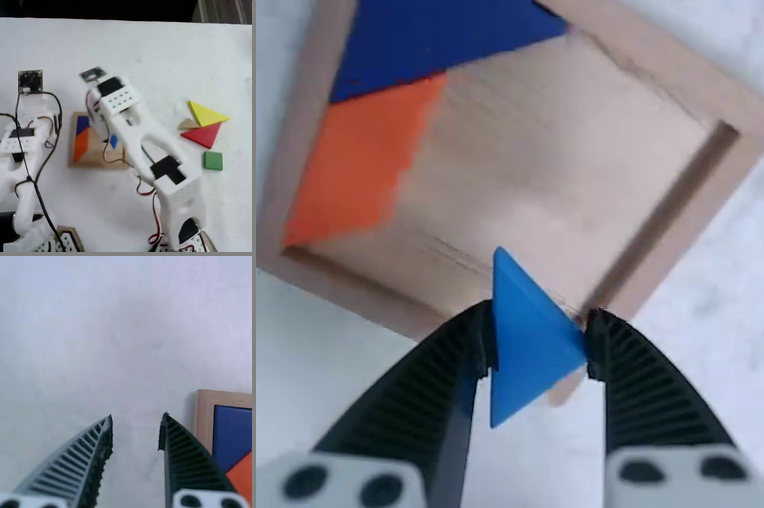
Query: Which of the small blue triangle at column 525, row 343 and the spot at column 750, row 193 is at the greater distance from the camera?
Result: Farther: the spot at column 750, row 193
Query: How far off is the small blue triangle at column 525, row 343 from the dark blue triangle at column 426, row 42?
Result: It comes to 8.3 cm.
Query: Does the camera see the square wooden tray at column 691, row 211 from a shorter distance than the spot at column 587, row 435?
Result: yes
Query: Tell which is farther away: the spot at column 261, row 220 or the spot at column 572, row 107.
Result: I think the spot at column 261, row 220.
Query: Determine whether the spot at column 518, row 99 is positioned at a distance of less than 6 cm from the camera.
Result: no
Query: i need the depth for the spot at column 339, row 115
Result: 14.2 cm.
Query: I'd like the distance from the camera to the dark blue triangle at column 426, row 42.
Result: 12.8 cm, roughly.
